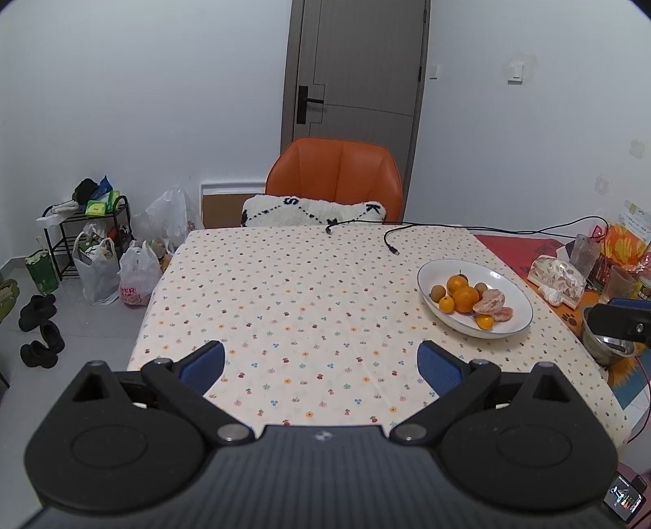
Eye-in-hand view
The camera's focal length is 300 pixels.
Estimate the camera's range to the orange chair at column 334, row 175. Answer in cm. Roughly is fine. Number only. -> 104
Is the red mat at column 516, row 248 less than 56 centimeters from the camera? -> no
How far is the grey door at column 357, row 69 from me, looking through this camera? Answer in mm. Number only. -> 1504
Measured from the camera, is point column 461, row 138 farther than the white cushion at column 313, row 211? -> yes
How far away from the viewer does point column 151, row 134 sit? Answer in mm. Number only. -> 1448
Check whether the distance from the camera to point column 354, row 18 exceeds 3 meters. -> no
